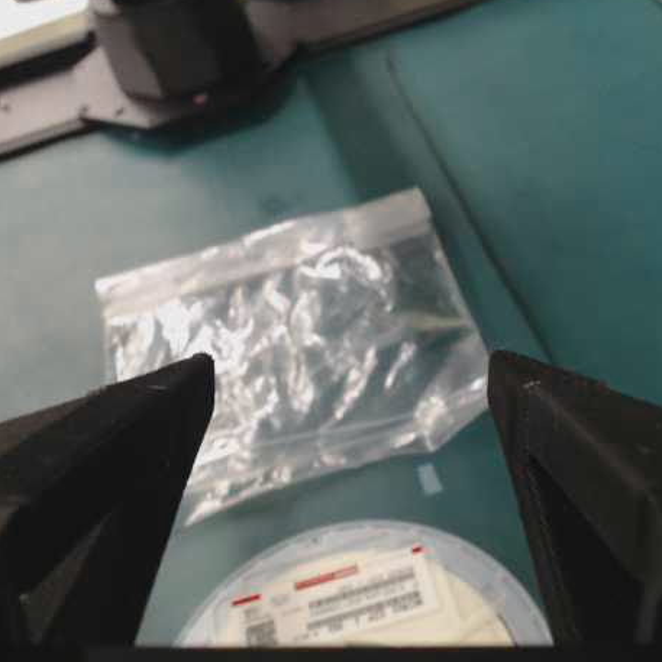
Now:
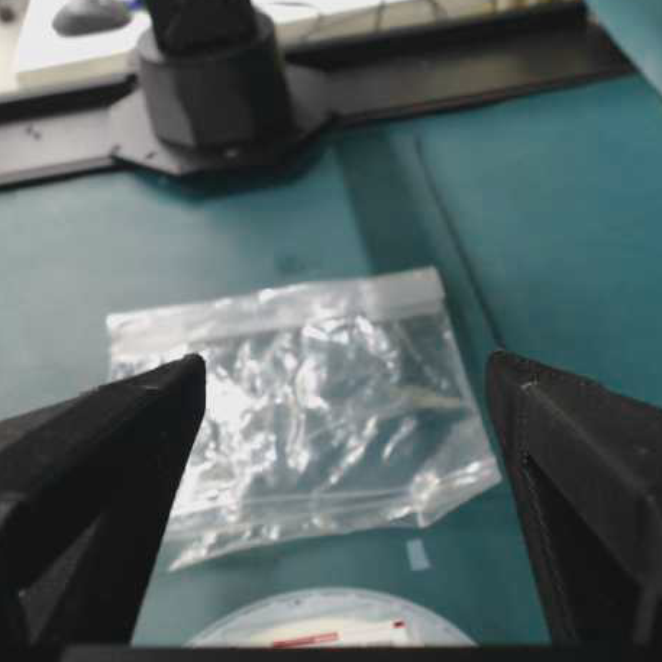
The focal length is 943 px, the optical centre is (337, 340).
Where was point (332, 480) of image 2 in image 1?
[337, 415]
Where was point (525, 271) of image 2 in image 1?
[510, 179]
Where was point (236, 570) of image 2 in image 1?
[252, 516]
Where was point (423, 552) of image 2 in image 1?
[435, 475]
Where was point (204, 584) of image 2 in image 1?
[223, 533]
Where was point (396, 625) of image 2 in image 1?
[414, 550]
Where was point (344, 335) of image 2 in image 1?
[334, 269]
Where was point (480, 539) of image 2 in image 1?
[490, 455]
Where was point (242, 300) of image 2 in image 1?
[229, 247]
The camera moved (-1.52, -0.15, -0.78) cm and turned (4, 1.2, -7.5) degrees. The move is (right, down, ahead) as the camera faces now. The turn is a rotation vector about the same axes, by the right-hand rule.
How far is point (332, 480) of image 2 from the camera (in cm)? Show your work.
Same point in image 1: (337, 415)
Lens distortion: small
Corrected for the turn = (337, 415) rotated by (-4, -1.2, 7.5) degrees = (303, 480)
Disparity in x = 303 − 332 = -29 px
Pixels from centre = 303 − 337 = -34 px
Depth = (focal length × move right − pixels from centre × move ahead) ÷ disparity = (943 × (-1.52) − (-34) × (-0.78)) ÷ (-29) = (-1433.36 − 26.52) ÷ (-29) = -1459.88 ÷ (-29) = 50.3 cm
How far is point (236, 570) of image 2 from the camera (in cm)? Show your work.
Same point in image 1: (252, 516)
Lens distortion: small
Corrected for the turn = (252, 516) rotated by (-4, -1.2, 7.5) degrees = (204, 571)
Disparity in x = 204 − 236 = -32 px
Pixels from centre = 204 − 337 = -133 px
Depth = (focal length × move right − pixels from centre × move ahead) ÷ disparity = (943 × (-1.52) − (-133) × (-0.78)) ÷ (-32) = (-1433.36 − 103.74) ÷ (-32) = -1537.1 ÷ (-32) = 48.0 cm
